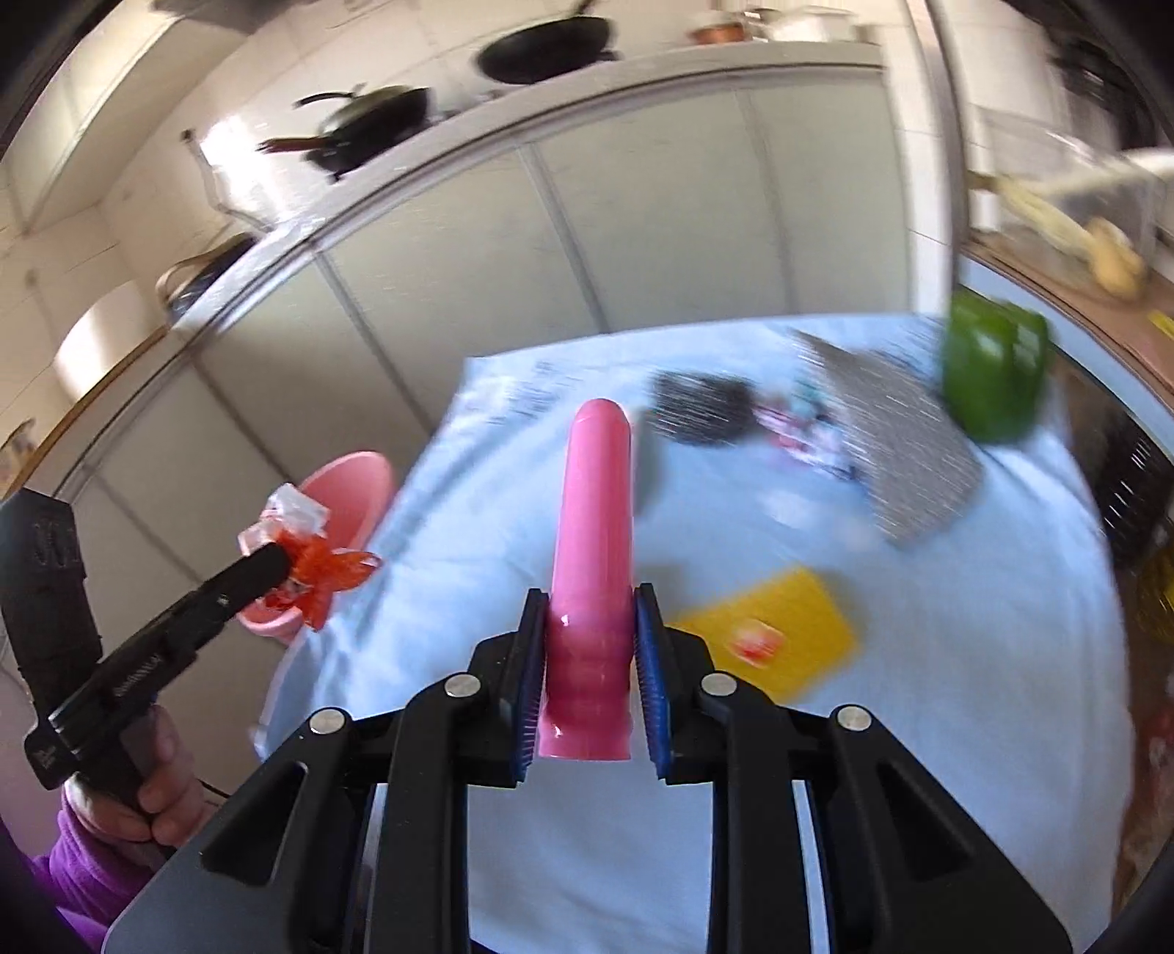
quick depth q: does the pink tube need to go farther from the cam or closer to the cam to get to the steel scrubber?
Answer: farther
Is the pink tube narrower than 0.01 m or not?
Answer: no
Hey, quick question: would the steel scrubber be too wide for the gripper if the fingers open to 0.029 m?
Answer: yes
